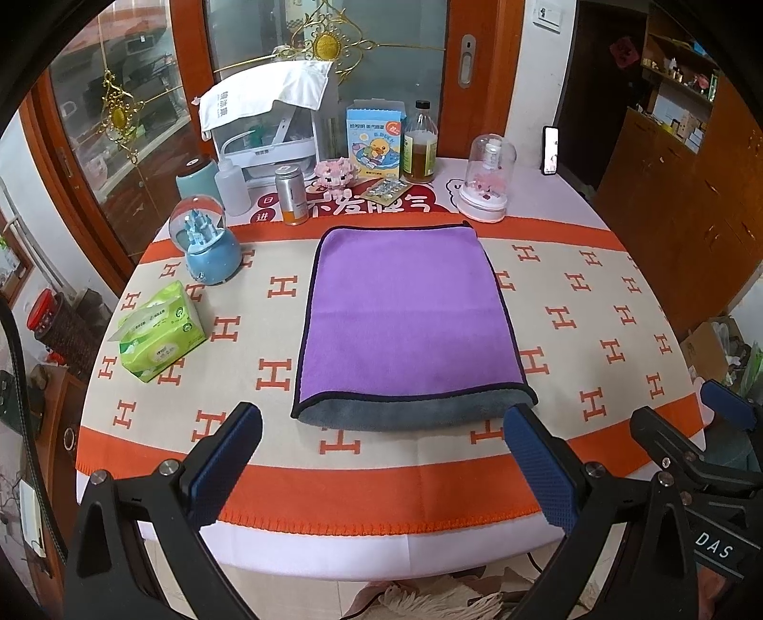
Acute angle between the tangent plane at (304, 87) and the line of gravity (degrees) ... 35
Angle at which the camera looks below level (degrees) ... 53
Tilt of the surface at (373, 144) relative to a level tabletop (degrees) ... 89
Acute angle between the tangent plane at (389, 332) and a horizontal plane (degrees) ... 1
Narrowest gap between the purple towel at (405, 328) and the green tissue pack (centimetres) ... 15
